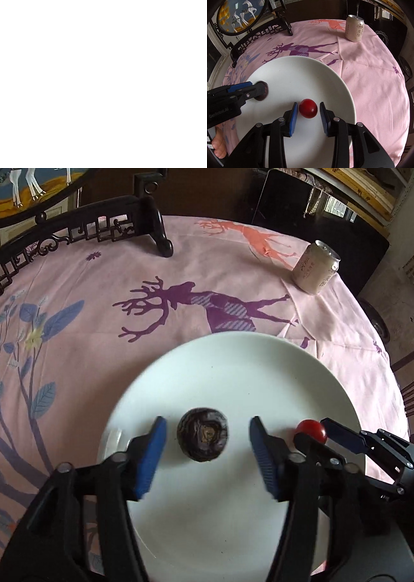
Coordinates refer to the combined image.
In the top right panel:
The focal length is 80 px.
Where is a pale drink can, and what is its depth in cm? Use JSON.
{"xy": [354, 28], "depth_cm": 16.9}
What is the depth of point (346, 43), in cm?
20.9
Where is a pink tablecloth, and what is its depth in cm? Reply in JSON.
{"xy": [369, 77], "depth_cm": 14.4}
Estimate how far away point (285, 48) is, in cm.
23.7
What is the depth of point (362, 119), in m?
0.113
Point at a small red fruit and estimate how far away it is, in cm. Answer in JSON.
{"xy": [308, 108], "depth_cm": 10.7}
